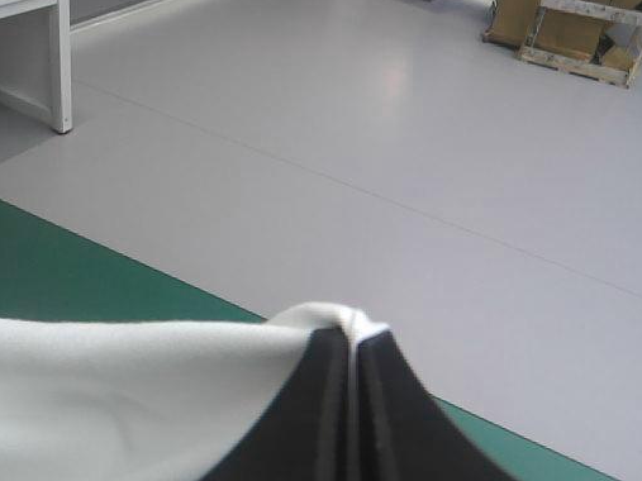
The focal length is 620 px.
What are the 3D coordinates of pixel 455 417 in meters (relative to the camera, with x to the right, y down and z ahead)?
(0.152, 0.200, 0.718)

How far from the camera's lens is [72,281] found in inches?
30.48

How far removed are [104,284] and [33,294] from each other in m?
0.08

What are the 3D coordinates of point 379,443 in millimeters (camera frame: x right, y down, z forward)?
(7, 26, 81)

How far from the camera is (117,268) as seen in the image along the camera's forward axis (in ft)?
2.65

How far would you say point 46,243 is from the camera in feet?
2.69

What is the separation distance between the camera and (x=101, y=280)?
30.94 inches

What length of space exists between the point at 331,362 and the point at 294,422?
1.8cm

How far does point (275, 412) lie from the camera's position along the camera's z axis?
0.294ft

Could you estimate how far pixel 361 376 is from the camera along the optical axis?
10.2cm

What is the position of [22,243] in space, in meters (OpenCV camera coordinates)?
(-0.377, 0.003, 0.810)

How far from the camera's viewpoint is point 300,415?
0.09 m

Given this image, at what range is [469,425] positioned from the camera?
2.335 feet

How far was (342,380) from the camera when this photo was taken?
0.330 ft
